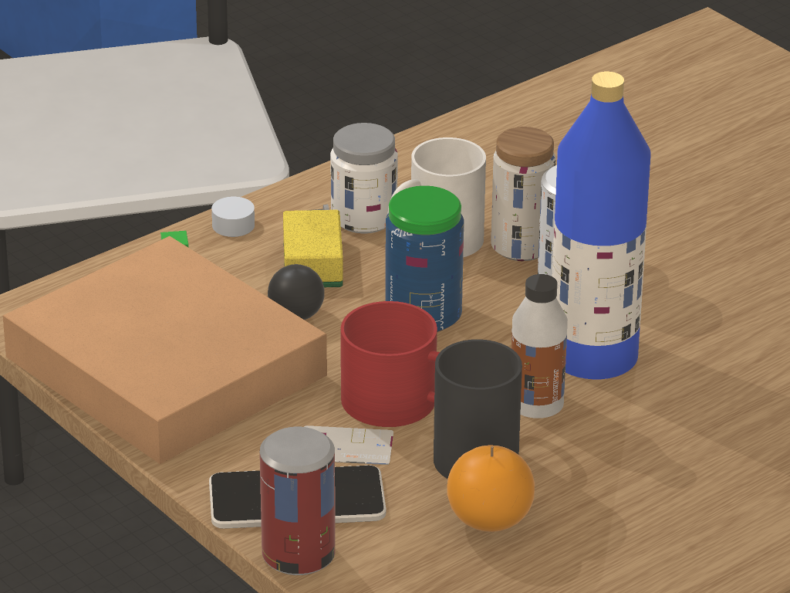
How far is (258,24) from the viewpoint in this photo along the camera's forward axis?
5.48 m

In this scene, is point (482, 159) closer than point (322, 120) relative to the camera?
Yes

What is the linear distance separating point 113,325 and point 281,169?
1249 millimetres

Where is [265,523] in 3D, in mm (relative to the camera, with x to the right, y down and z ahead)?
(-115, 201, 2717)

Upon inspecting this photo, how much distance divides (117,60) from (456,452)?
5.727 feet

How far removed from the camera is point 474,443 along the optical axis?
2816mm

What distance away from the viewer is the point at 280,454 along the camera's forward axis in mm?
2679

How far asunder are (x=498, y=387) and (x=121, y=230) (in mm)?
2202

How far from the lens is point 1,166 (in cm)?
419.6

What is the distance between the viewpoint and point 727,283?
123.10 inches

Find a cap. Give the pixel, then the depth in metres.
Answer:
(233, 216), 3.185 metres

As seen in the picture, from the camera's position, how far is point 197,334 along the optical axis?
2955 millimetres

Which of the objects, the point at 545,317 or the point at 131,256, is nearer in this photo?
the point at 545,317

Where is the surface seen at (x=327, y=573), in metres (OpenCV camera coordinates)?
(-0.060, 0.247, 2.736)

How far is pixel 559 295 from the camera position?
295.6 cm

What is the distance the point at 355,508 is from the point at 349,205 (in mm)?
475

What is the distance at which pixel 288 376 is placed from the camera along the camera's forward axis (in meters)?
2.94

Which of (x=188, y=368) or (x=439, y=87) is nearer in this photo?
(x=188, y=368)
